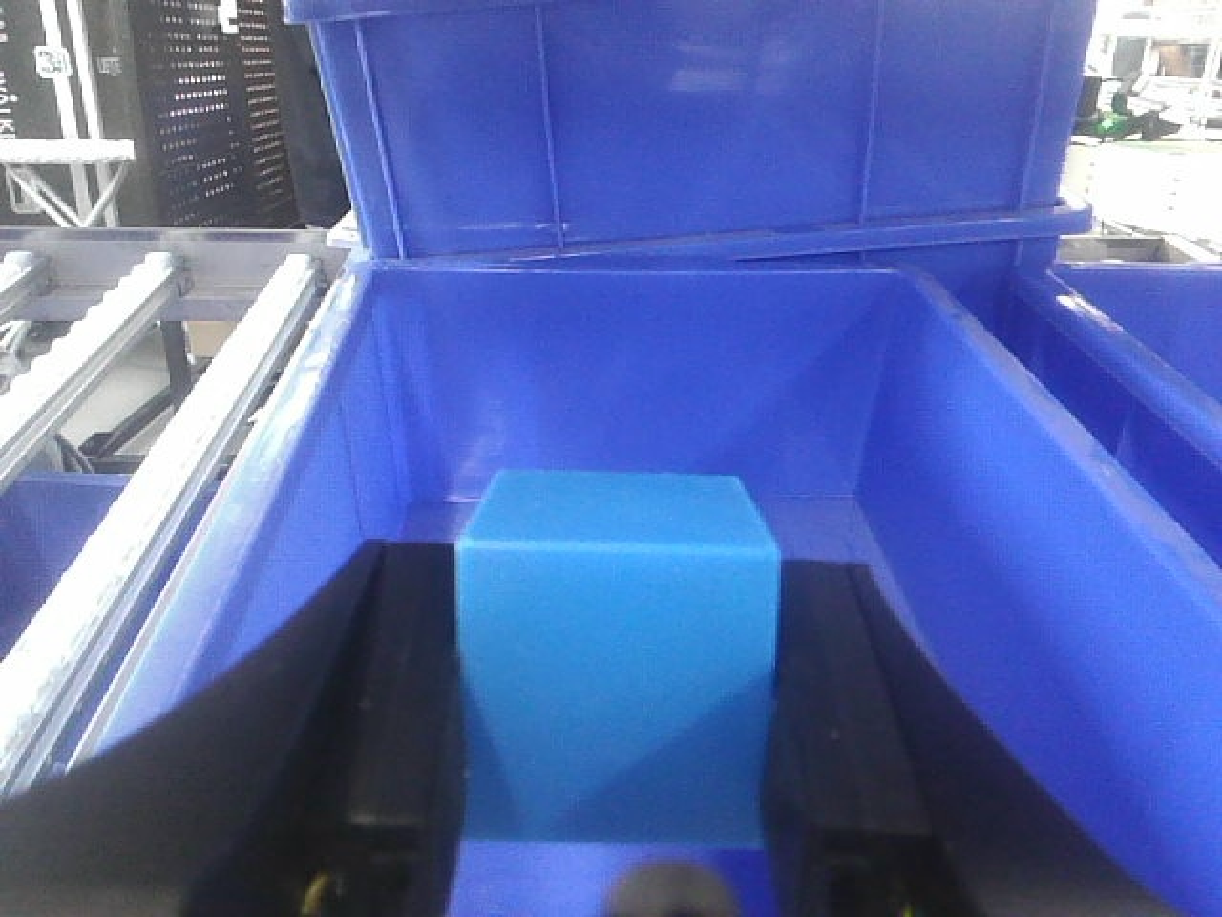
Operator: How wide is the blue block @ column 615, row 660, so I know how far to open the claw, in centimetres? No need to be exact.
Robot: To grasp the blue block @ column 615, row 660, the gripper must open about 3 cm.
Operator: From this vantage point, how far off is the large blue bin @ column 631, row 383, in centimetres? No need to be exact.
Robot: The large blue bin @ column 631, row 383 lies at roughly 59 cm from the camera.
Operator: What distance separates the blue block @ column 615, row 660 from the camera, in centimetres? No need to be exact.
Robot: From the viewpoint of this photo, the blue block @ column 615, row 660 is 10 cm away.
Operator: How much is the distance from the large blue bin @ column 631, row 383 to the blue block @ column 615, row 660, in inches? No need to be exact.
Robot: The distance of the large blue bin @ column 631, row 383 from the blue block @ column 615, row 660 is about 19 in.
